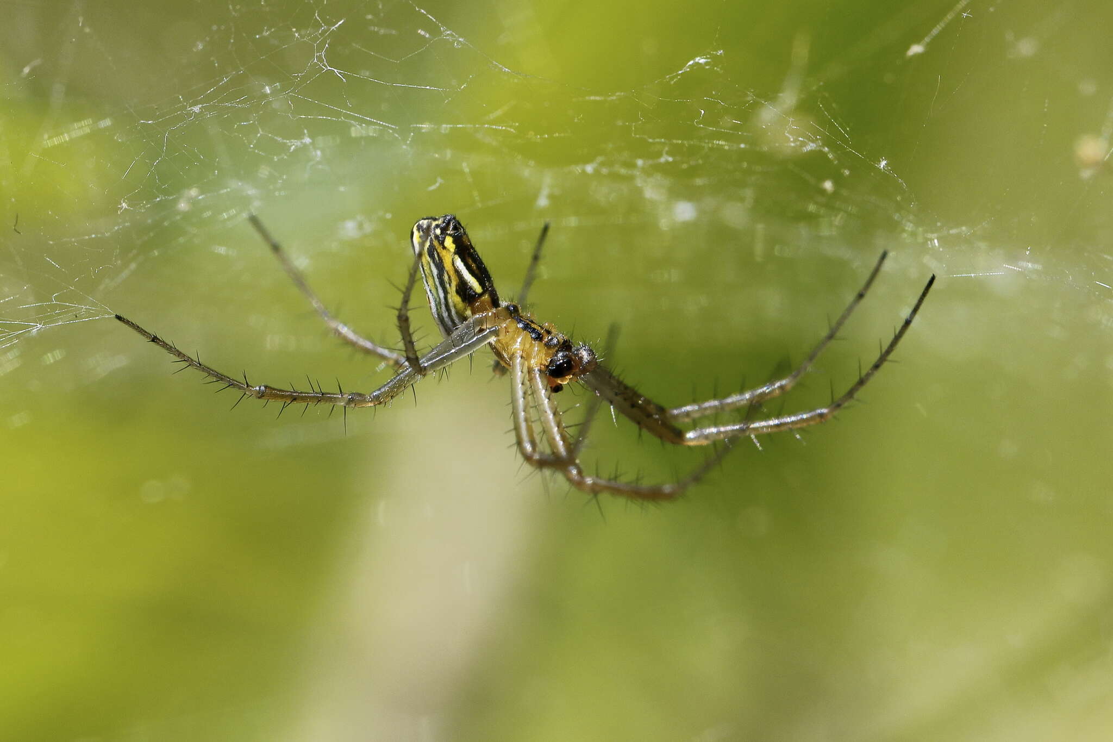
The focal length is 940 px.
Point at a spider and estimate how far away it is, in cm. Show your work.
Pixel: (533, 364)
Edge pixels: (122, 319), (839, 409)
Apparent span = sqrt((839 - 122)^2 + (409 - 319)^2) = 723 px
Actual span: about 2.8 cm
Depth = focal length * actual span / apparent span = 940 * 2.8 / 723 = 3.6 cm
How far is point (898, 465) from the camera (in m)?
0.047
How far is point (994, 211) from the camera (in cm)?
3.8
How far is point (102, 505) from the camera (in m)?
0.042
